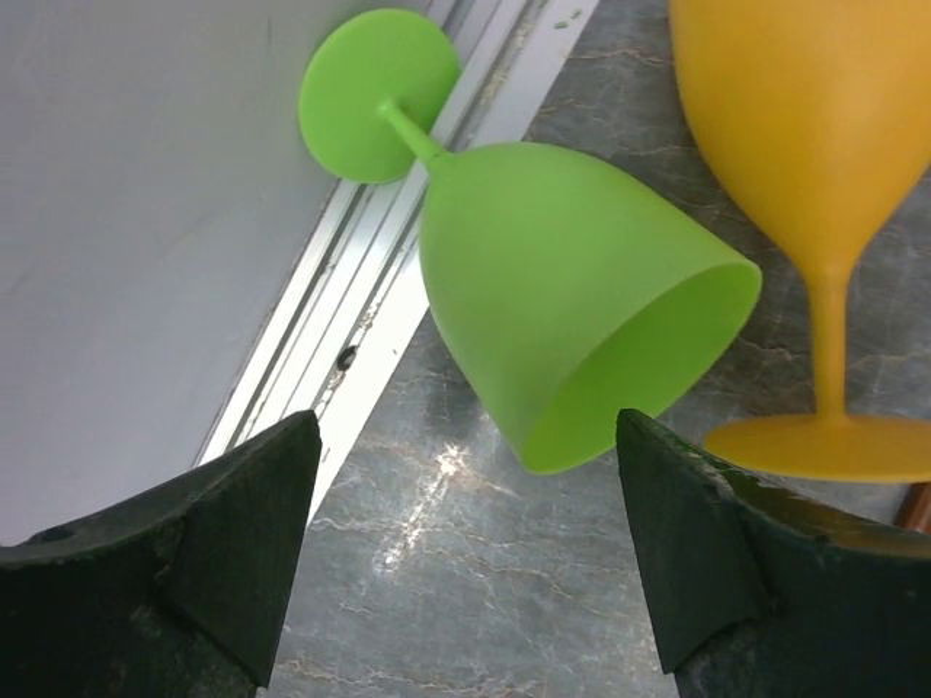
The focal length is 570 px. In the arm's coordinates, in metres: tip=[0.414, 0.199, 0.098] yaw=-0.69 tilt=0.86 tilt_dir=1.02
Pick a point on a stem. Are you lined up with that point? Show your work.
Stem: at (825, 291)
Going straight down, the gripper lands at: (474, 413)
Error right in the picture ≈ 0.103 m
Error up in the picture ≈ 0.035 m
Picture right, in the arm's axes = (cos(yaw), sin(yaw)) = (cos(-0.69), sin(-0.69)) = (0.771, -0.637)
Picture up, in the arm's axes = (-sin(yaw), cos(yaw)) = (0.637, 0.771)
Move = error right × picture right + error up × picture up = 0.103 × (0.771, -0.637) + 0.035 × (0.637, 0.771) = (0.102, -0.039) m
Target = tip + move = (0.414, 0.199) + (0.102, -0.039) = (0.516, 0.160) m
Distance to move = √(0.102² + (-0.039)²) = 0.109 m
Lined up (within 0.02 m)? 0.109 ≥ 0.02, so no
